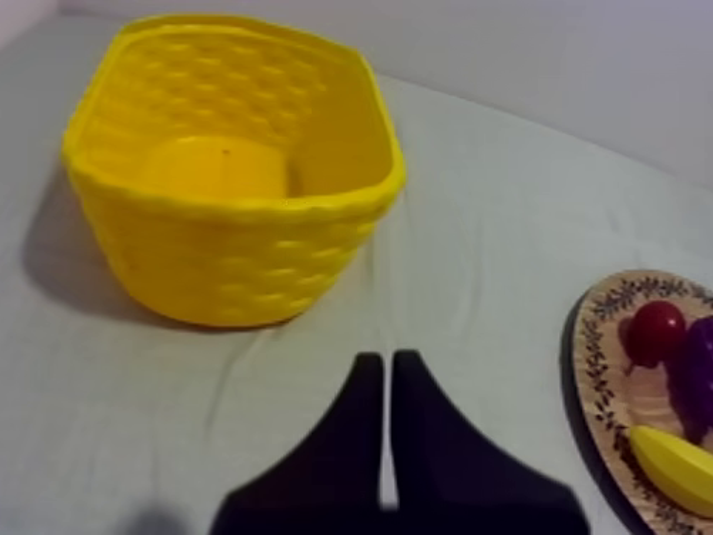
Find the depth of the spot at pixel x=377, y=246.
44.2 cm.

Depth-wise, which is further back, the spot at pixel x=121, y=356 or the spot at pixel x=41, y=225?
The spot at pixel x=41, y=225.

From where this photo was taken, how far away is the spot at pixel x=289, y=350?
34.4 cm.

